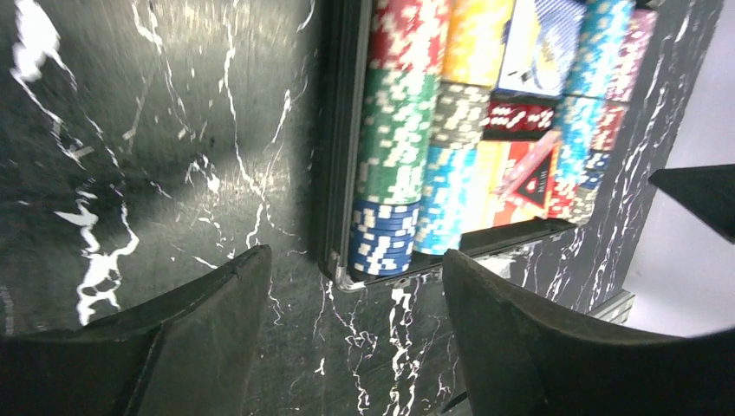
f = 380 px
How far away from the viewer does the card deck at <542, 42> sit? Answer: Somewhere near 24.1 cm.
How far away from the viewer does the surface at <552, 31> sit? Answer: Somewhere near 24.4 cm.
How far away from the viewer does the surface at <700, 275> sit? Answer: Somewhere near 59.8 cm.
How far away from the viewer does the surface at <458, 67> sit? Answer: Somewhere near 19.8 cm.
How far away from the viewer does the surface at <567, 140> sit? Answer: Somewhere near 29.4 cm.
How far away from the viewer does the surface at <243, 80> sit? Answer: Somewhere near 17.8 cm.
